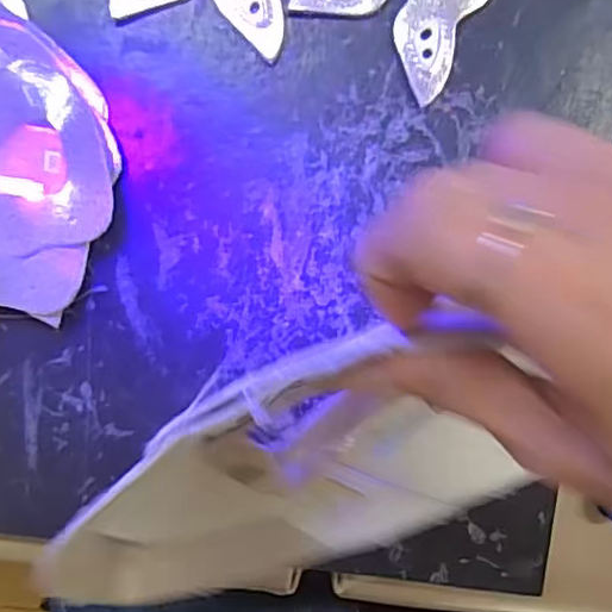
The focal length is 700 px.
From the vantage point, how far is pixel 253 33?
27.8cm

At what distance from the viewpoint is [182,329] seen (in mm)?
281

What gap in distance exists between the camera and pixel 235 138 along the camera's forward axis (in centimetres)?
28.3

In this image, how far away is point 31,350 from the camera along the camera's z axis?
280 mm

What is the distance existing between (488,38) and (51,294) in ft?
0.643

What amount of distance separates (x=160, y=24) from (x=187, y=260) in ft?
0.290

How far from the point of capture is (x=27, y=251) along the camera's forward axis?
267 millimetres

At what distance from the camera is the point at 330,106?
28.1cm

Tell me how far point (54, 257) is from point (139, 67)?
0.260 ft

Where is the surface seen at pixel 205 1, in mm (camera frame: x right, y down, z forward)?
(-37, -113, 279)

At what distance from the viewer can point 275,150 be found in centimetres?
28.2

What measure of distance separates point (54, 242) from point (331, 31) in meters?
0.133

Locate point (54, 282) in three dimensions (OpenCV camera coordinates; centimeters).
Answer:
(-9.3, -0.7, 26.9)

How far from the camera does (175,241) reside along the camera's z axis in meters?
0.281

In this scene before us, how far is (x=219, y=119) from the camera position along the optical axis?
282mm

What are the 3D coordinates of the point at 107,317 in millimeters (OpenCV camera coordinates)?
(-77, 6, 280)
